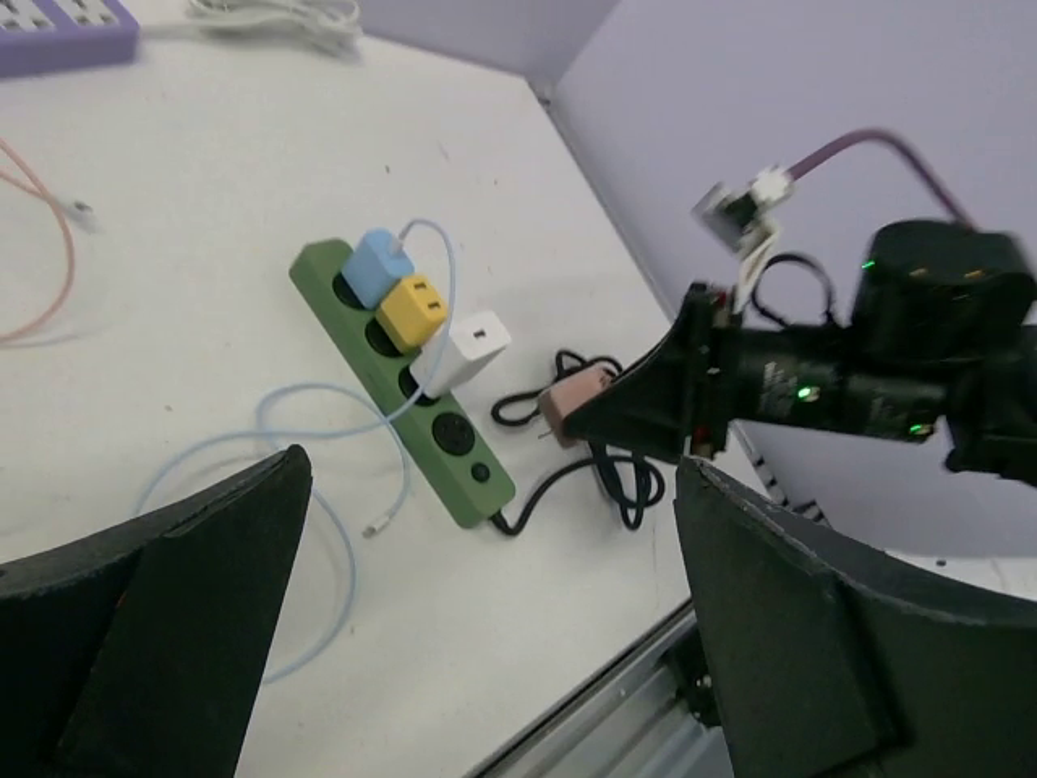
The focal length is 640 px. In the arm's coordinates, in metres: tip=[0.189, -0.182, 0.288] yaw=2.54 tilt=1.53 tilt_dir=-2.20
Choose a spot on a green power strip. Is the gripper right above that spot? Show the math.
Green power strip: at (473, 487)
Where the gripper would land: (195, 680)
Error right in the picture ≈ 0.146 m
Error up in the picture ≈ 0.150 m
Picture right, in the arm's axes = (cos(yaw), sin(yaw)) = (cos(2.54), sin(2.54)) = (-0.824, 0.566)
Picture up, in the arm's axes = (-sin(yaw), cos(yaw)) = (-0.566, -0.824)
Move = error right × picture right + error up × picture up = 0.146 × (-0.824, 0.566) + 0.150 × (-0.566, -0.824) = (-0.205, -0.041) m
New position = tip + move = (0.189, -0.182) + (-0.205, -0.041) = (-0.016, -0.223) m
Distance to move = √((-0.205)² + (-0.041)²) = 0.209 m
Lined up (within 0.02 m)? 0.209 ≥ 0.02, so no
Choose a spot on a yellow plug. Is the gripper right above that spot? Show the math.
Yellow plug: at (412, 312)
Where the gripper would land: (195, 680)
Error right in the picture ≈ 0.059 m
Error up in the picture ≈ 0.244 m
Picture right, in the arm's axes = (cos(yaw), sin(yaw)) = (cos(2.54), sin(2.54)) = (-0.824, 0.566)
Picture up, in the arm's axes = (-sin(yaw), cos(yaw)) = (-0.566, -0.824)
Move = error right × picture right + error up × picture up = 0.059 × (-0.824, 0.566) + 0.244 × (-0.566, -0.824) = (-0.187, -0.168) m
New position = tip + move = (0.189, -0.182) + (-0.187, -0.168) = (0.002, -0.350) m
Distance to move = √((-0.187)² + (-0.168)²) = 0.251 m
Lined up (within 0.02 m)? 0.251 ≥ 0.02, so no
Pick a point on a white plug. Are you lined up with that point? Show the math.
White plug: at (477, 339)
Where the gripper would land: (195, 680)
Error right in the picture ≈ 0.102 m
Error up in the picture ≈ 0.226 m
Picture right, in the arm's axes = (cos(yaw), sin(yaw)) = (cos(2.54), sin(2.54)) = (-0.824, 0.566)
Picture up, in the arm's axes = (-sin(yaw), cos(yaw)) = (-0.566, -0.824)
Move = error right × picture right + error up × picture up = 0.102 × (-0.824, 0.566) + 0.226 × (-0.566, -0.824) = (-0.212, -0.128) m
New position = tip + move = (0.189, -0.182) + (-0.212, -0.128) = (-0.023, -0.310) m
Distance to move = √((-0.212)² + (-0.128)²) = 0.248 m
Lined up (within 0.02 m)? 0.248 ≥ 0.02, so no
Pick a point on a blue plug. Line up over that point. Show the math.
Blue plug: at (376, 266)
Where the gripper would land: (195, 680)
Error right in the picture ≈ 0.028 m
Error up in the picture ≈ 0.272 m
Picture right, in the arm's axes = (cos(yaw), sin(yaw)) = (cos(2.54), sin(2.54)) = (-0.824, 0.566)
Picture up, in the arm's axes = (-sin(yaw), cos(yaw)) = (-0.566, -0.824)
Move = error right × picture right + error up × picture up = 0.028 × (-0.824, 0.566) + 0.272 × (-0.566, -0.824) = (-0.177, -0.208) m
New position = tip + move = (0.189, -0.182) + (-0.177, -0.208) = (0.012, -0.390) m
Distance to move = √((-0.177)² + (-0.208)²) = 0.273 m
Already lined up (within 0.02 m)? 0.273 ≥ 0.02, so no
